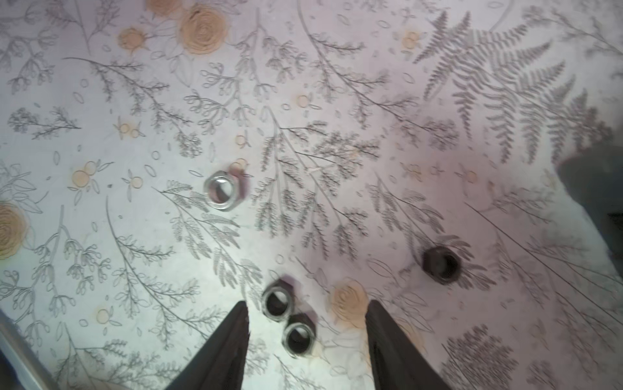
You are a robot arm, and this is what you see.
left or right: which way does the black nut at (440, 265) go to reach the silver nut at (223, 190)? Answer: Left.
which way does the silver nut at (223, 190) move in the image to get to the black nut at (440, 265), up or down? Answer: Down.
